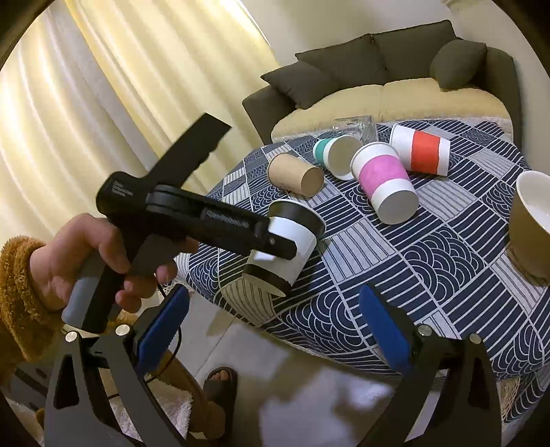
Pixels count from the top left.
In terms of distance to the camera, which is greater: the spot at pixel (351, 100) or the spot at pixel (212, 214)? The spot at pixel (351, 100)
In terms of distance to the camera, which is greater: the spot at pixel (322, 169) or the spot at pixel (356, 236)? The spot at pixel (322, 169)
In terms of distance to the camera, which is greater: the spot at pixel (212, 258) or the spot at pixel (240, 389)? The spot at pixel (240, 389)
